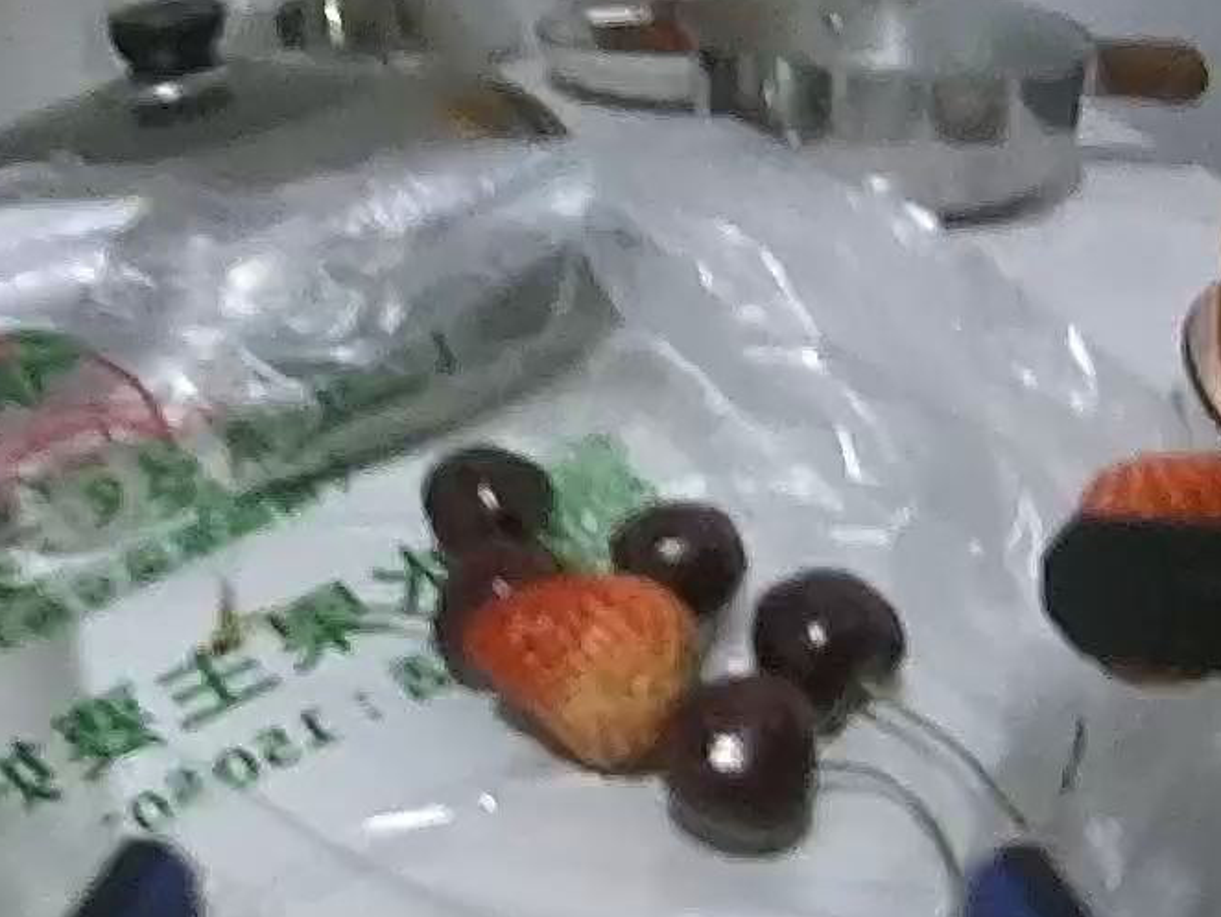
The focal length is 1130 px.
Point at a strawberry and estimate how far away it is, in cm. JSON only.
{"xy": [585, 657], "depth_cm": 18.7}
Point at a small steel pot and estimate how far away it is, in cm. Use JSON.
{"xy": [954, 91], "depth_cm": 34.6}
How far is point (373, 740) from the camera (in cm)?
21.1
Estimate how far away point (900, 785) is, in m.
0.192
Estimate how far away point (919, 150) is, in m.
0.363
